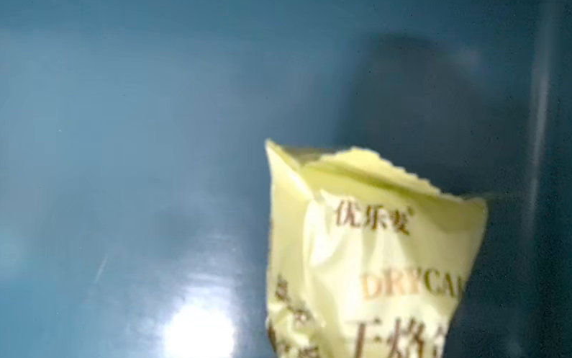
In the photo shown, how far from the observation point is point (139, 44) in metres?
0.12

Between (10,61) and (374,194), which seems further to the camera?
(10,61)

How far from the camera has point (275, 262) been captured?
0.298ft

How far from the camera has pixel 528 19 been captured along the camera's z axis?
105mm

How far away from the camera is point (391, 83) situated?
11.2 cm

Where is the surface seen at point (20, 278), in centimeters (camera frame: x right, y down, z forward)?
(-6.3, 2.2, 13.0)

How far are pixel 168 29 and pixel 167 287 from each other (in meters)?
0.06

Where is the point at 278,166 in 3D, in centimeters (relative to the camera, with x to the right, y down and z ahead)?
(-0.1, -0.3, 8.9)

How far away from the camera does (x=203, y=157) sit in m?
0.12

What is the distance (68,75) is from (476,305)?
11.1cm

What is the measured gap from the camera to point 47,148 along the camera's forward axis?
4.92 inches

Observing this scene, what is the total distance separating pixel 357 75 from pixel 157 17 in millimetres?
50

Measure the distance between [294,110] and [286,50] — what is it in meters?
0.01

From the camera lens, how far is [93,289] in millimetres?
128

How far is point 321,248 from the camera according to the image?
0.274 ft

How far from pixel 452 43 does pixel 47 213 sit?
0.344ft

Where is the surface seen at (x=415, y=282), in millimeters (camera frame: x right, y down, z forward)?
(23, 16, 83)

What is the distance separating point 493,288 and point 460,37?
0.06 metres

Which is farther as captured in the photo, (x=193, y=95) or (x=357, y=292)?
(x=193, y=95)

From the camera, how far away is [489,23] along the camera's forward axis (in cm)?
10.6
